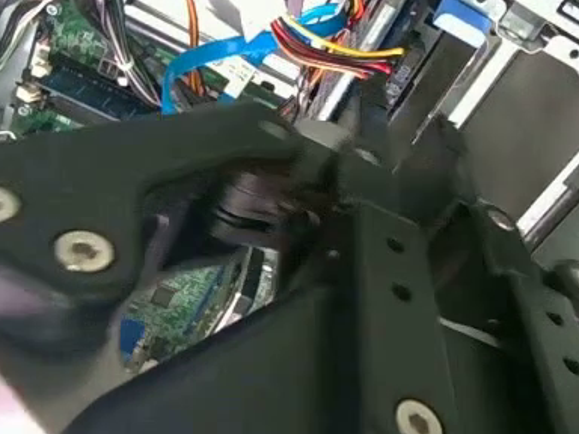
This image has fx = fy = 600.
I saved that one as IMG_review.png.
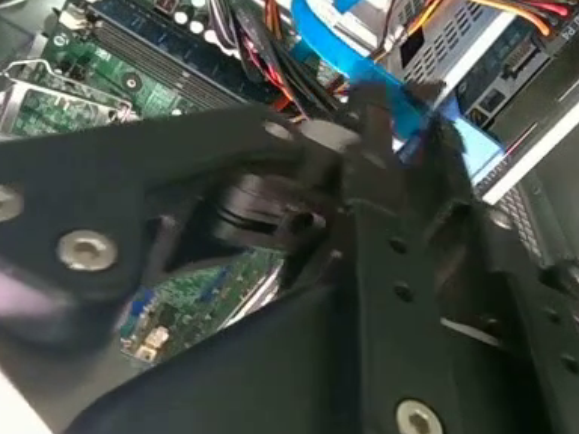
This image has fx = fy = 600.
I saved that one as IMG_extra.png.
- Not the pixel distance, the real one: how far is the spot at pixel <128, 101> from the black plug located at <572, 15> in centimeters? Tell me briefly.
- About 27 cm.
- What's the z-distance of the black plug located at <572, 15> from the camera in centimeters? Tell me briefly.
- 16 cm from the camera.
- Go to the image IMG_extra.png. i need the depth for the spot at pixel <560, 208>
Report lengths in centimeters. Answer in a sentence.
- The spot at pixel <560, 208> sits about 27 cm away.
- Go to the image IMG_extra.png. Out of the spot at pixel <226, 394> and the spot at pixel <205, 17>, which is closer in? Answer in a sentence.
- The spot at pixel <226, 394> is closest.
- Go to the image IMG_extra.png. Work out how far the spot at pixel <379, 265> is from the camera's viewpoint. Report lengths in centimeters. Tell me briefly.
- 8 cm.
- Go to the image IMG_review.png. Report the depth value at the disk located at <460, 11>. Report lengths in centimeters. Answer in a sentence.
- The disk located at <460, 11> sits about 17 cm away.
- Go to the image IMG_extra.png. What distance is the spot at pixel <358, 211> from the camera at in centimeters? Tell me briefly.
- Roughly 10 cm.
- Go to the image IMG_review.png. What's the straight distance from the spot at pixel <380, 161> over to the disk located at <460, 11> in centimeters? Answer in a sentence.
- I get 8 cm.
